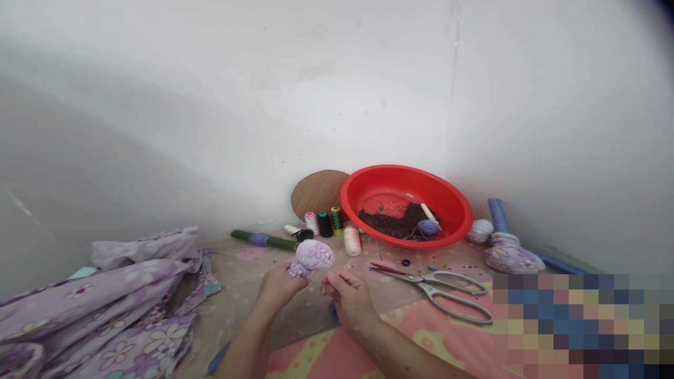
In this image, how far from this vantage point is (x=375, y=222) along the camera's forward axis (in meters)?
0.564

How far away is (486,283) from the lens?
1.111 feet

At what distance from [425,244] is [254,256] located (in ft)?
1.609

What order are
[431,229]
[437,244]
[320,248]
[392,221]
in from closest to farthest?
[320,248] < [437,244] < [431,229] < [392,221]

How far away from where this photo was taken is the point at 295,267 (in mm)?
318

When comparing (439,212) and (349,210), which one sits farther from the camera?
(439,212)

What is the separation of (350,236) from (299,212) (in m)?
0.207

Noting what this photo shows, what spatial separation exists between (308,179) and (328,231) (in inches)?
9.92

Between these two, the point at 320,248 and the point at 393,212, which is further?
the point at 393,212

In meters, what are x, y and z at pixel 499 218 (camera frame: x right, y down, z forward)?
(0.465, 0.113, 0.455)

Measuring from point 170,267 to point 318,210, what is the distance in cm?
41.3

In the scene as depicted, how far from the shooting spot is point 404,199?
66.9 cm

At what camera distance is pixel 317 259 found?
30.5 centimetres

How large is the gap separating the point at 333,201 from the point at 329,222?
10.6 centimetres

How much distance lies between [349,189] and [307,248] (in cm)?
28.8

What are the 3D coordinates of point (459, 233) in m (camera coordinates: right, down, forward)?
(0.334, 0.158, 0.428)

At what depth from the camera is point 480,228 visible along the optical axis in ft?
1.490

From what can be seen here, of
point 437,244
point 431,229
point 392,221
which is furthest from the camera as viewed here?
point 392,221

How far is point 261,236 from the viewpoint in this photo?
553 mm

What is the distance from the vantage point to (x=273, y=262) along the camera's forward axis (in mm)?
477

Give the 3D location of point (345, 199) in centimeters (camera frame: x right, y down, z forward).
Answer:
(4.1, 4.9, 50.1)

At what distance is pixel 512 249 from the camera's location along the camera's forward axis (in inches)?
14.01
